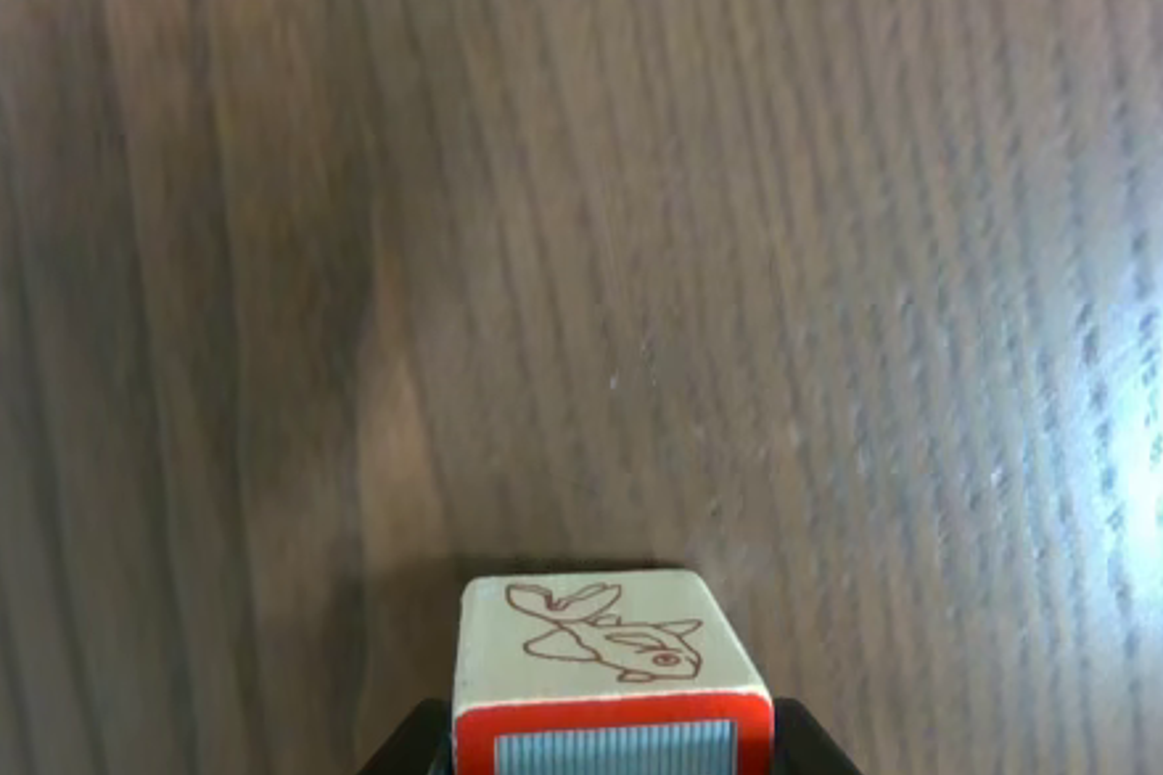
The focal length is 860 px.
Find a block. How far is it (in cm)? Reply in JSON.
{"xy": [609, 689], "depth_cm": 7.6}
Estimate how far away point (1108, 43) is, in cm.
9.4
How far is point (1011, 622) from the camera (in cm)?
10.4
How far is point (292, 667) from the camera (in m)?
0.12
